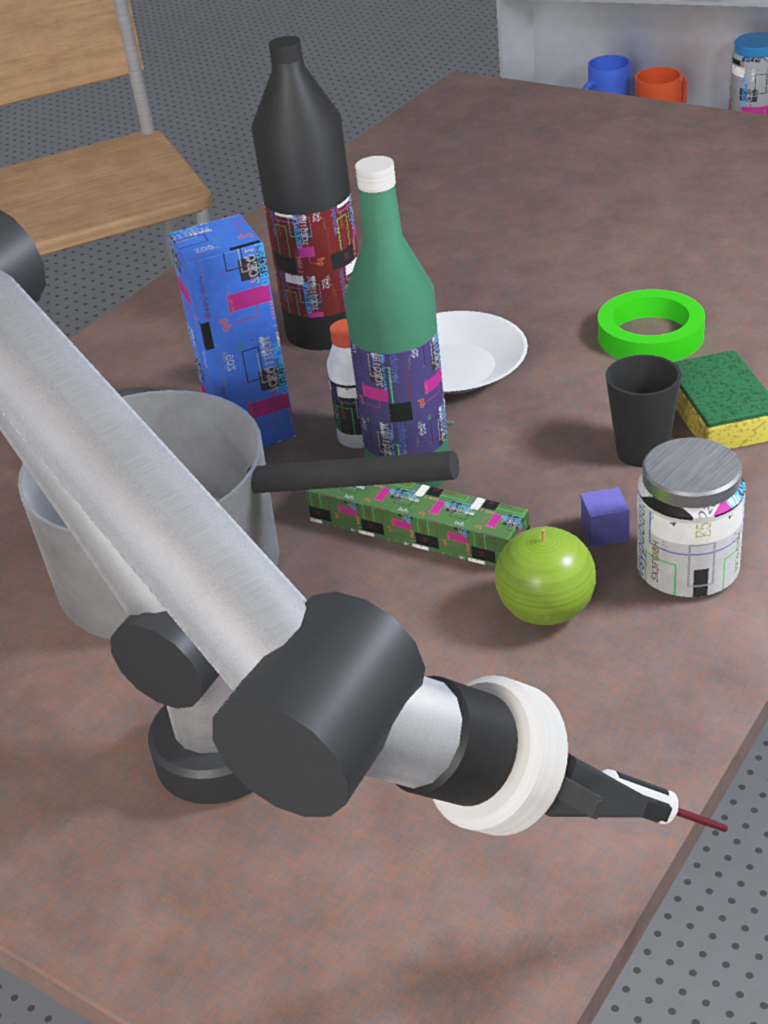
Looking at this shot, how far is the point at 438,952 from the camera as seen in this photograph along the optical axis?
88.3cm

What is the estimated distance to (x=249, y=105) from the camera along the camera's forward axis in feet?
14.396

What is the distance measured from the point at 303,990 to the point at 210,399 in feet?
1.731

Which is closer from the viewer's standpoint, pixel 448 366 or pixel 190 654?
pixel 190 654

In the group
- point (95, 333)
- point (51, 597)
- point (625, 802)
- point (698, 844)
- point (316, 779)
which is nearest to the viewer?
point (316, 779)

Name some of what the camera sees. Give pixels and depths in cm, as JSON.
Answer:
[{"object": "box", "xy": [422, 518], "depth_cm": 117.4}, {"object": "sponge", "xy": [723, 400], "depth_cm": 126.2}]

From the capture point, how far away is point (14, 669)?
3.707ft

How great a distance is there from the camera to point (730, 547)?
42.83 inches

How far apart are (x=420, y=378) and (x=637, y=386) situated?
210mm

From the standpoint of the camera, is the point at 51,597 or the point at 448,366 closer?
the point at 51,597

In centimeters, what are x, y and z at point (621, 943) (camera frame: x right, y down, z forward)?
(14.8, 26.9, 87.6)

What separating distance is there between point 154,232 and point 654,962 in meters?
2.511

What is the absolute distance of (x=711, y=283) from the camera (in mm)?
1496

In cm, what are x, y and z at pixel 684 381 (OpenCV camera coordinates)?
(27.7, -12.0, 129.2)

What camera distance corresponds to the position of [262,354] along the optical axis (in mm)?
1282

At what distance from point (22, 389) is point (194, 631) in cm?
18.3

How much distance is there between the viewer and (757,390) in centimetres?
126.9

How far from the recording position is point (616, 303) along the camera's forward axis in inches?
56.55
